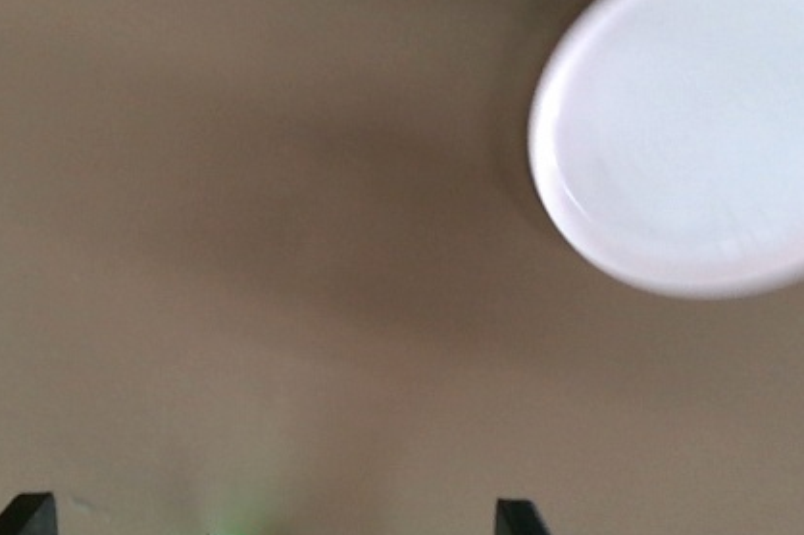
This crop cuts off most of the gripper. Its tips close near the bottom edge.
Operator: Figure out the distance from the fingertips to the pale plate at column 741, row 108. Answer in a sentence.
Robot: Distance is 32.9 centimeters.
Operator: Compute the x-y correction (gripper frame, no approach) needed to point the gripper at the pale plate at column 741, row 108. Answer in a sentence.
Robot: Move 22.0 centimeters right and 10.4 centimeters up.
